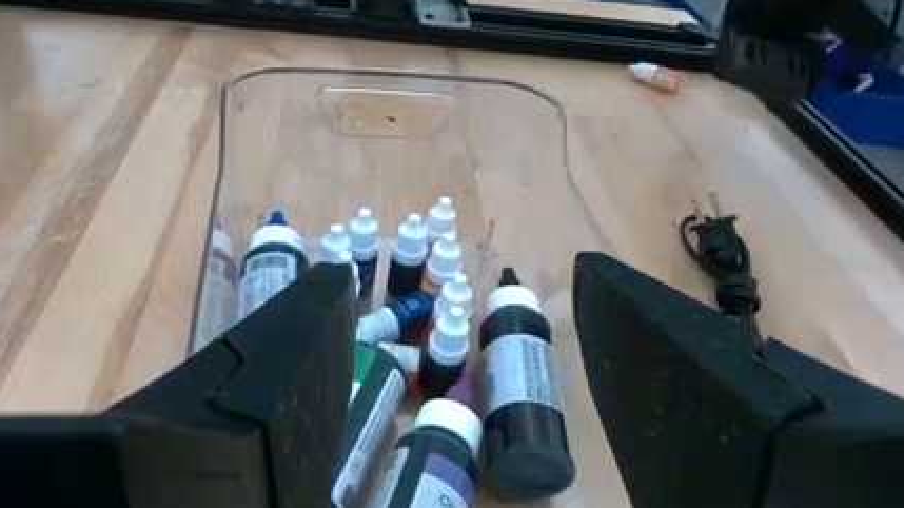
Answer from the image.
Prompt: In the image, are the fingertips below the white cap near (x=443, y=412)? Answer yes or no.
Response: no

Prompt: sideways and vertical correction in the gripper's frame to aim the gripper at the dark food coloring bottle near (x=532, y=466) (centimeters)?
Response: right: 3.8 cm, down: 13.6 cm

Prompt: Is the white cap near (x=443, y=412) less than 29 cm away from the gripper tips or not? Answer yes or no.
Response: yes

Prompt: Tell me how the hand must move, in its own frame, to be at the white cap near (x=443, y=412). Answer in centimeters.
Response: right: 0.6 cm, down: 12.5 cm, forward: 11.6 cm

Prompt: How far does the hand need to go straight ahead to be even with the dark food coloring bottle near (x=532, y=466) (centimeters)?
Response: 9.9 cm

